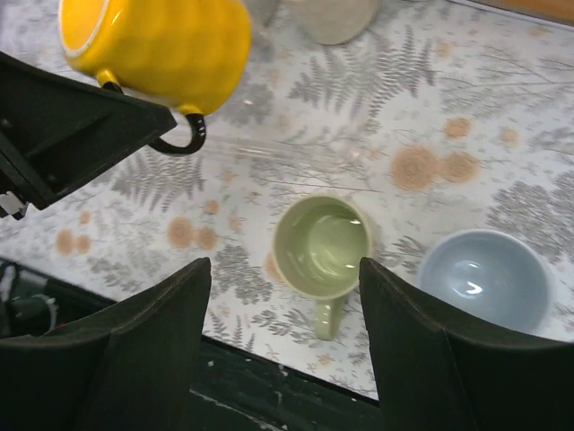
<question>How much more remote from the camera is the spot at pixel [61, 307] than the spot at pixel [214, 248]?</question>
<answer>Around 8.9cm.</answer>
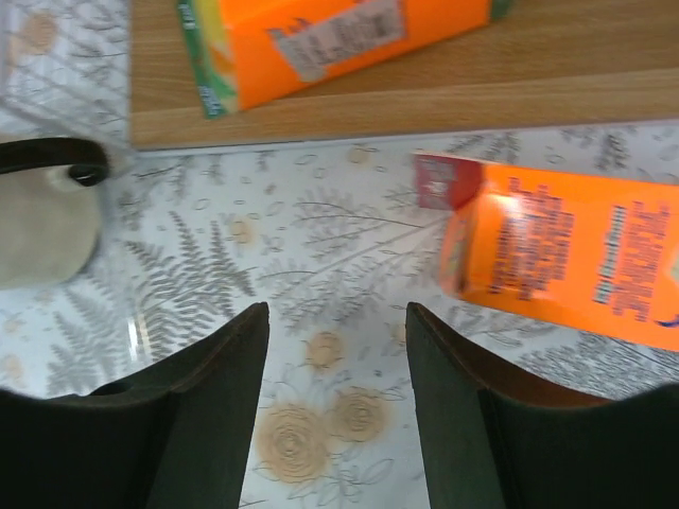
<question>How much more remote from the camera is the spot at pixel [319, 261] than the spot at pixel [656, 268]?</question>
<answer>Around 12.5cm.</answer>
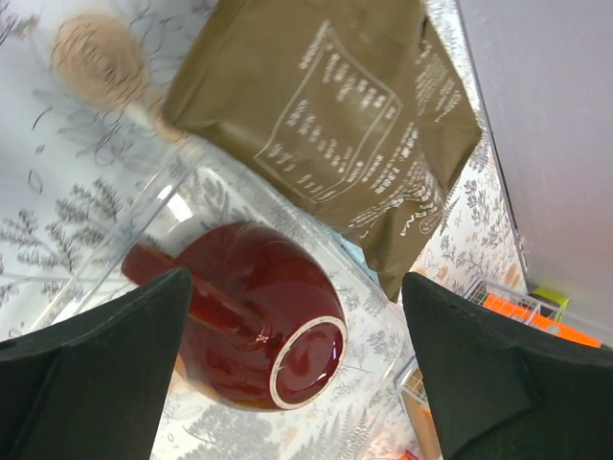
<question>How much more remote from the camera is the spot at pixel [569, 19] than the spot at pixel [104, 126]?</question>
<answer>Around 11.7cm.</answer>
